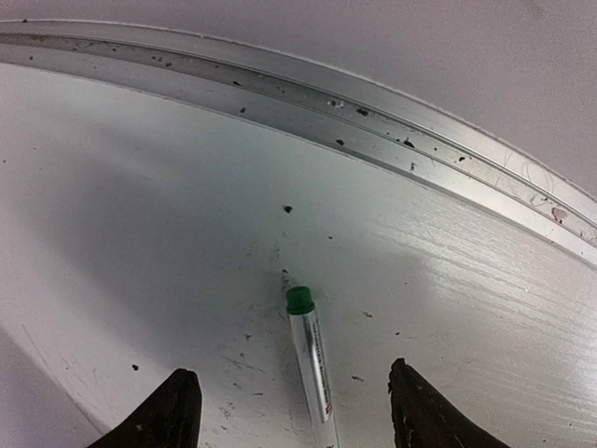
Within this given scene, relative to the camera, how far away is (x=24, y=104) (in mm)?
139

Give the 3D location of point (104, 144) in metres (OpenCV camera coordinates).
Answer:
(-0.088, -0.038, 0.130)

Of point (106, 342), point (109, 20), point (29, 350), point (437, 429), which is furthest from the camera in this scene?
point (29, 350)

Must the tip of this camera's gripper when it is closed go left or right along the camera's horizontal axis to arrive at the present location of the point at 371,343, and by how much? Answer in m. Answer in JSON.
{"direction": "right", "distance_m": 0.031}

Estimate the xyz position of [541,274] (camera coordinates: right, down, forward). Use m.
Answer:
(0.104, 0.021, 0.105)

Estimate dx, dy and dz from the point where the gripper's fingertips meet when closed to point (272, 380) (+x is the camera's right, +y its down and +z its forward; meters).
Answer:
(-0.010, 0.018, 0.039)

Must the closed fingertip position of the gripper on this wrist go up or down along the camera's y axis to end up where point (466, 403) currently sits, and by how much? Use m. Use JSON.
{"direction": "down", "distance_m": 0.032}

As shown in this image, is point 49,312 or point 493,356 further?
point 49,312

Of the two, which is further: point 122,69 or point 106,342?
point 106,342

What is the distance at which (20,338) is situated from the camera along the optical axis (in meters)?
0.17

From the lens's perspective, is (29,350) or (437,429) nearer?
(437,429)

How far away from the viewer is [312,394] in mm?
128

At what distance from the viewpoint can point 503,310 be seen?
0.11 metres

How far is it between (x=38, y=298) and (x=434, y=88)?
0.788ft

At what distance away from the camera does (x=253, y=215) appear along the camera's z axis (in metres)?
0.12

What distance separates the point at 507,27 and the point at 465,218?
0.08 m

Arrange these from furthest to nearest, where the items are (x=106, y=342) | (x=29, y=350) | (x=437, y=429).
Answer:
(x=29, y=350), (x=106, y=342), (x=437, y=429)

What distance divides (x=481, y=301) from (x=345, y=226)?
0.06m

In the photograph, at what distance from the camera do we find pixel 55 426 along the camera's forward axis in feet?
0.61

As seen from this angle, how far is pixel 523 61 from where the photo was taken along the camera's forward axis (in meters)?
0.09

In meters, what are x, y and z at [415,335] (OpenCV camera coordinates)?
(0.050, 0.045, 0.119)

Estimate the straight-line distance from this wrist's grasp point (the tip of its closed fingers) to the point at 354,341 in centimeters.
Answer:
3.8

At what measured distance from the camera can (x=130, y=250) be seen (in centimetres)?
13.6

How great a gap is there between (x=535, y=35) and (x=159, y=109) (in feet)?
0.53

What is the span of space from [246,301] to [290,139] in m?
0.07

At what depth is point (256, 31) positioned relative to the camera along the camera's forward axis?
11.0cm

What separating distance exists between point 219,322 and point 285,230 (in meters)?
0.05
